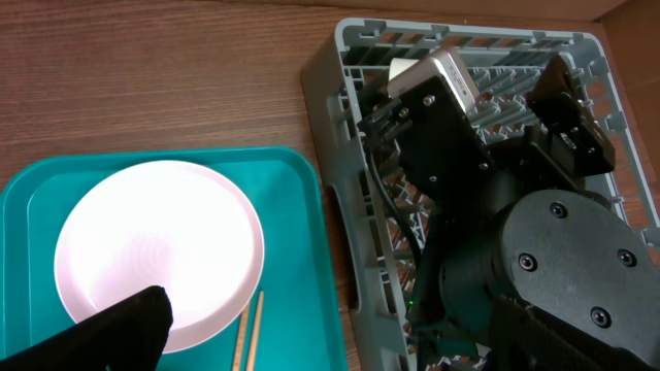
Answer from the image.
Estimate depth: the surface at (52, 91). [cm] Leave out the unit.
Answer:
33.6
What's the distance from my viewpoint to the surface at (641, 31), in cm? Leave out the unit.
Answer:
70.0
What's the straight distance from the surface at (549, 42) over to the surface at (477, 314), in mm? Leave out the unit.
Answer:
561
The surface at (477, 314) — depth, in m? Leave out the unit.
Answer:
0.146
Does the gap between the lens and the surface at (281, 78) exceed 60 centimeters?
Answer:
no
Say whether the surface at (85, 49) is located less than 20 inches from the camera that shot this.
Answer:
yes
